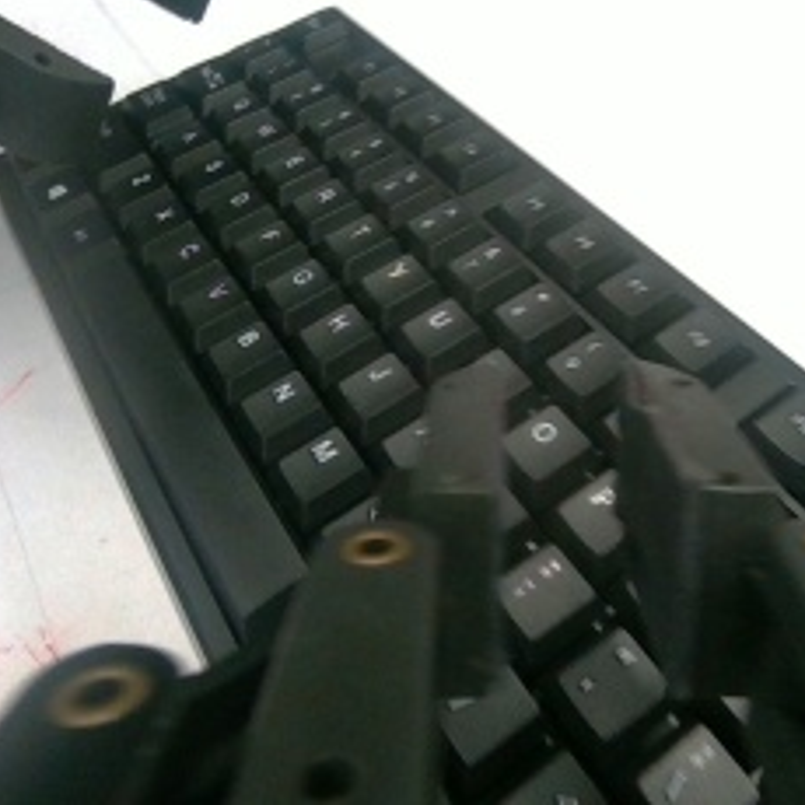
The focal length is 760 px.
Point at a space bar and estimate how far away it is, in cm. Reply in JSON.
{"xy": [232, 526], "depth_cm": 14.7}
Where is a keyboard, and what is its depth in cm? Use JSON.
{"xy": [306, 243], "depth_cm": 19.7}
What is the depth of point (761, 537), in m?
0.074
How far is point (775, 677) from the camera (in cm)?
7.1
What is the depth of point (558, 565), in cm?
13.4
